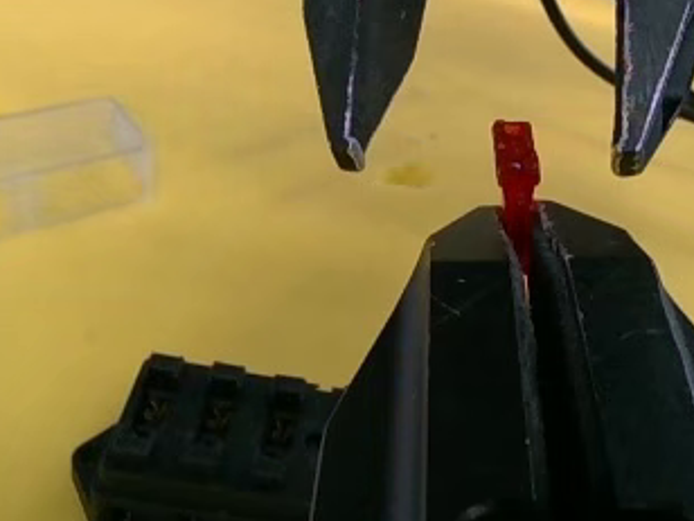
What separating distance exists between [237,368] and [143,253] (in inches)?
3.33

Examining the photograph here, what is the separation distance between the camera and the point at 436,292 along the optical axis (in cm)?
7.5

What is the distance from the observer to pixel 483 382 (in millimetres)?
66

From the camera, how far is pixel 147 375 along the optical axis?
0.224 metres

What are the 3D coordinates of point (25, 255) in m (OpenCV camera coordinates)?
(-0.100, -0.002, 0.290)

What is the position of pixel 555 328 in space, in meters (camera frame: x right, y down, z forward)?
(0.017, 0.005, 0.073)

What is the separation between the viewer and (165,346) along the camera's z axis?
0.887 feet

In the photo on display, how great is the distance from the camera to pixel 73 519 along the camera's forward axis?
9.06 inches

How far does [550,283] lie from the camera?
7.8 centimetres

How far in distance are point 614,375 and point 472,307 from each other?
1.3 cm

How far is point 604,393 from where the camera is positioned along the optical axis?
64 millimetres

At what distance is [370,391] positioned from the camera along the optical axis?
0.069m

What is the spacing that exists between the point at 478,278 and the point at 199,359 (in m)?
0.202

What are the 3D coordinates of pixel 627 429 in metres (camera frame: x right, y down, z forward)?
(0.020, 0.012, 0.061)

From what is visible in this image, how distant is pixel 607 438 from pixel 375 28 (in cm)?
8.1

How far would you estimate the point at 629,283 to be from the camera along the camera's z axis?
7.3 cm
